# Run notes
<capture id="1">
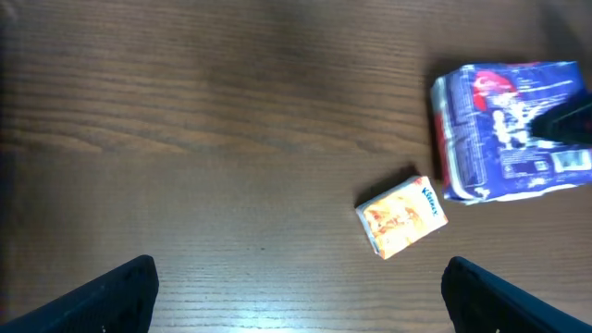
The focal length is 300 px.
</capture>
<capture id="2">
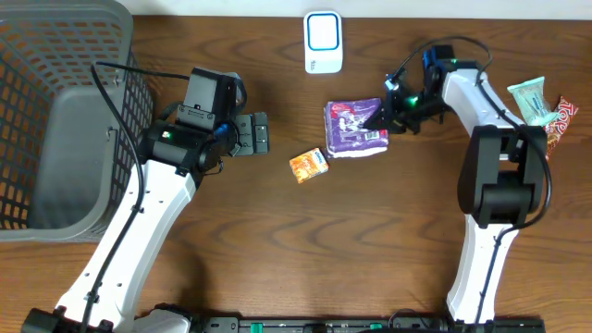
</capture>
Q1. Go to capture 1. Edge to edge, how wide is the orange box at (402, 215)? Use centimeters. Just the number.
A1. 7.6

